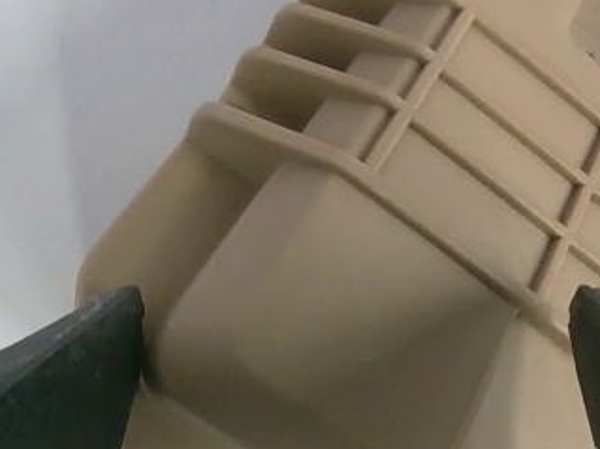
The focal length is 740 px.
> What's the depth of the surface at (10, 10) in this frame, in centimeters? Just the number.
36.1
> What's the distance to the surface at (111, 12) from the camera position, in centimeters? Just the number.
37.7
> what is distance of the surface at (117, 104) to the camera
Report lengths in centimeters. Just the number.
36.3
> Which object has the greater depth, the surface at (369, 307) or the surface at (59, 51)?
surface at (59, 51)
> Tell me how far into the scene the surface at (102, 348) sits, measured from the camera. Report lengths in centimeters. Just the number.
13.2
